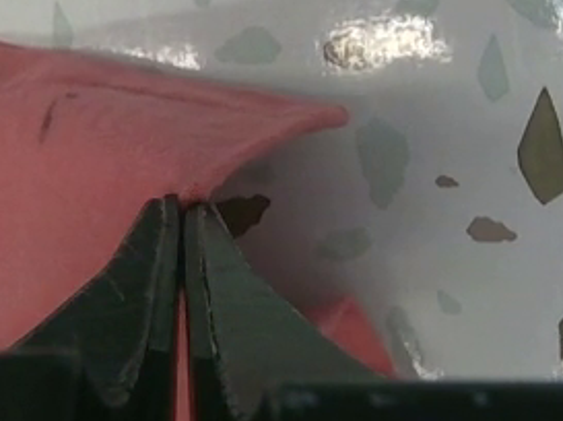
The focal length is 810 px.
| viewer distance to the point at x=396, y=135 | 207 mm |
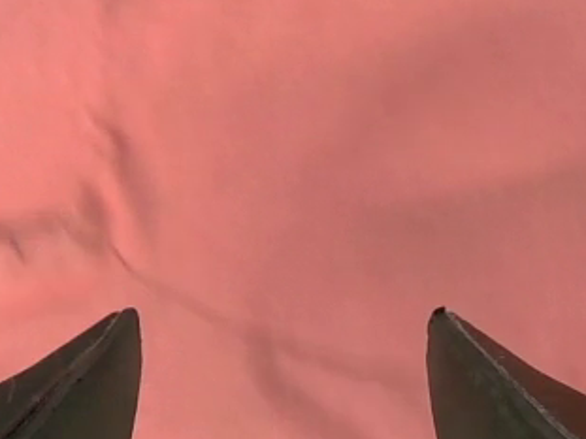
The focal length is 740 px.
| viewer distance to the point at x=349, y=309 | 242 mm |
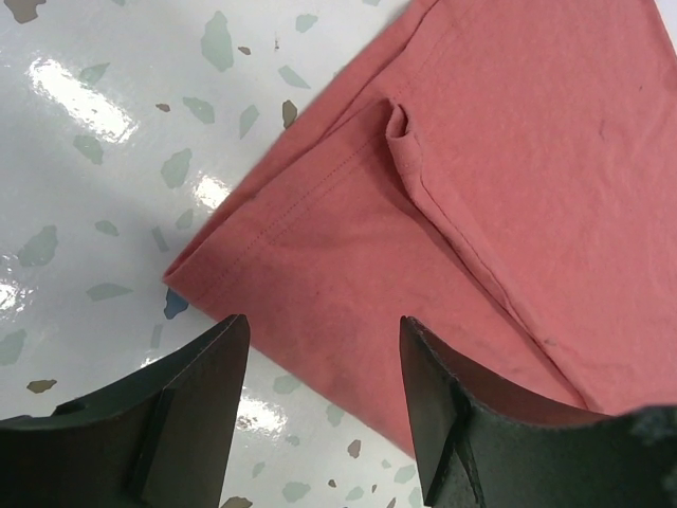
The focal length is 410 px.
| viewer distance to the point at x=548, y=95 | 258 mm |
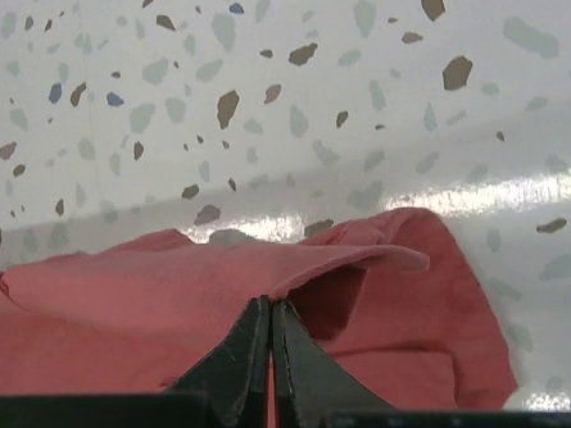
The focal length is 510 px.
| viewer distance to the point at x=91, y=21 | 375 mm |
